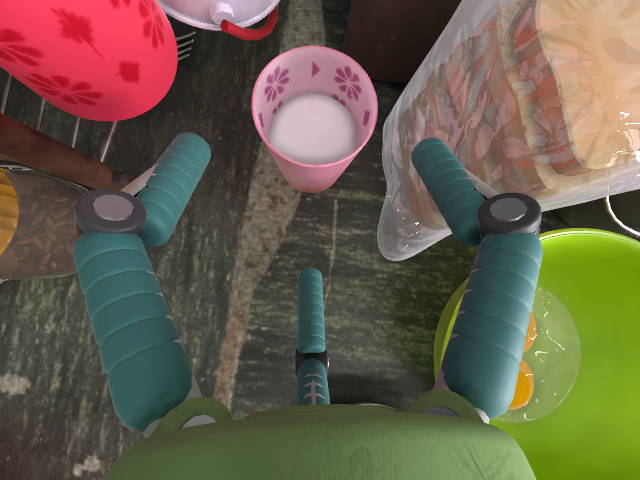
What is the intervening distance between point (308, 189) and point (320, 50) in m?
0.092

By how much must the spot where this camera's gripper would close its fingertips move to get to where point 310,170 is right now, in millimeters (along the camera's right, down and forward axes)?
(-2, -23, 25)

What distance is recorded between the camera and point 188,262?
227mm

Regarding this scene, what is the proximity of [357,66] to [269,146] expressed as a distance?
66 millimetres

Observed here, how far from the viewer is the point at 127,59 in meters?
0.100

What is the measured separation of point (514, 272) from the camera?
0.064 m

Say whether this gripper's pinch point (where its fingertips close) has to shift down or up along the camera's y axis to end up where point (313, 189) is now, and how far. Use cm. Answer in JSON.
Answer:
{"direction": "up", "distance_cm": 2.4}

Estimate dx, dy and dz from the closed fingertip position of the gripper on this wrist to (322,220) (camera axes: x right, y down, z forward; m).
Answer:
(0.006, -0.001, 0.107)

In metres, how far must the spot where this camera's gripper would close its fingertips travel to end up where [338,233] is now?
0.109

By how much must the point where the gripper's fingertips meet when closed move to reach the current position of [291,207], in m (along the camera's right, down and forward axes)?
(-0.020, -0.012, 0.106)

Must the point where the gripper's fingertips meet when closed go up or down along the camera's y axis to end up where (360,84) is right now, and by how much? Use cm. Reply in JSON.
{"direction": "up", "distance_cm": 7.4}

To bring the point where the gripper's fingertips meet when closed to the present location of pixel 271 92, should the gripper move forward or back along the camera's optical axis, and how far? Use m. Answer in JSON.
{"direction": "forward", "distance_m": 0.038}

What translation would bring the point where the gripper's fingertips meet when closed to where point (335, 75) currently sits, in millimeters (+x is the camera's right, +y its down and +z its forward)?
(13, -84, 39)

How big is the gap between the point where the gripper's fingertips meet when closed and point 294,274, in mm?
113

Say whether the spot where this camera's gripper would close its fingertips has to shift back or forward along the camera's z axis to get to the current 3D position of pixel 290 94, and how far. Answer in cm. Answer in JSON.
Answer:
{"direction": "forward", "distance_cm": 5.3}

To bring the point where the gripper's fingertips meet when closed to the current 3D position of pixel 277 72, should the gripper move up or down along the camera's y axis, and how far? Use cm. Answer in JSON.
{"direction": "up", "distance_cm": 8.0}

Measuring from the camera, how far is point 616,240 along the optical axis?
0.170 metres

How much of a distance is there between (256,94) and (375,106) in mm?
65

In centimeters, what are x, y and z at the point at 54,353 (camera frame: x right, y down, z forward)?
(-20.6, 8.8, 21.6)

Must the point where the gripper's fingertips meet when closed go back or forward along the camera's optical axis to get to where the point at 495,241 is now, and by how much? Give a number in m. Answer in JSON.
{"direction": "back", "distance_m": 0.059}
